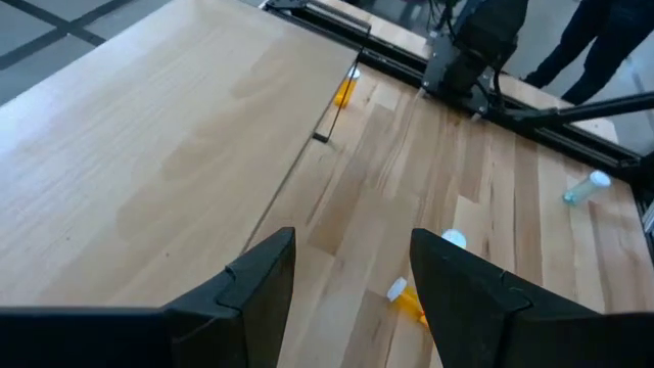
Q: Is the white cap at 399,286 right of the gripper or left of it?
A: To line up with the white cap at 399,286, the gripper must shift right.
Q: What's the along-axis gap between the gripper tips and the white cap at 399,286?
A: The approach-axis offset between the TCP and the white cap at 399,286 is 8.2 inches.
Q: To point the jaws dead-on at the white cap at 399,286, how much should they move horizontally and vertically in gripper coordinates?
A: Aligning the claw with the white cap at 399,286 in the tool frame takes 2.6 inches right and 6.8 inches down.
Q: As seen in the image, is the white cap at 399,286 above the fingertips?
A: No.
